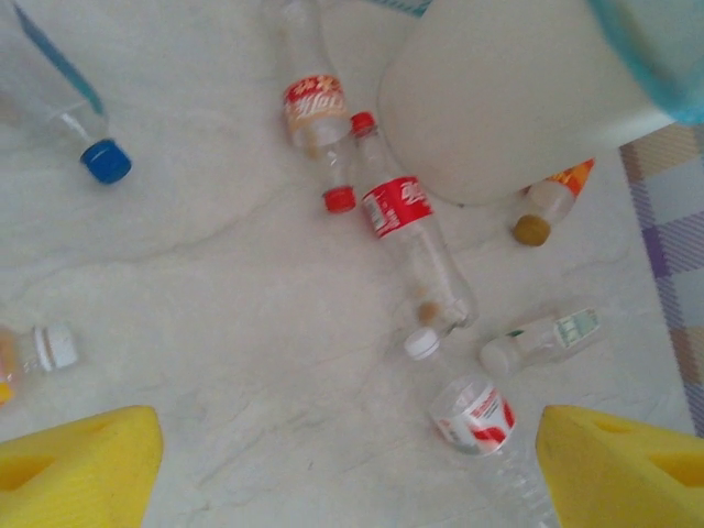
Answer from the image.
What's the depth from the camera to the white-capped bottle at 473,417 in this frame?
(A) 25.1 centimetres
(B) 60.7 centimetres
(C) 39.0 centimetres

(C) 39.0 centimetres

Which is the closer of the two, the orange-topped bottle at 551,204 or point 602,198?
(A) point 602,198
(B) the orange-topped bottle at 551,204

(B) the orange-topped bottle at 551,204

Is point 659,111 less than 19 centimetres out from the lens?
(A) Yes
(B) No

(B) No

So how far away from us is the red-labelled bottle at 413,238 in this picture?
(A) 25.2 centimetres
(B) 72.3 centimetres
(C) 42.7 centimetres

(C) 42.7 centimetres

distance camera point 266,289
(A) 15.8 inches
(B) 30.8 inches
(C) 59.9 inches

(A) 15.8 inches

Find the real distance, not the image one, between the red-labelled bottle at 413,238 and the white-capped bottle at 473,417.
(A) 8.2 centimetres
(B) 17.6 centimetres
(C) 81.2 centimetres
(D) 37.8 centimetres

(B) 17.6 centimetres

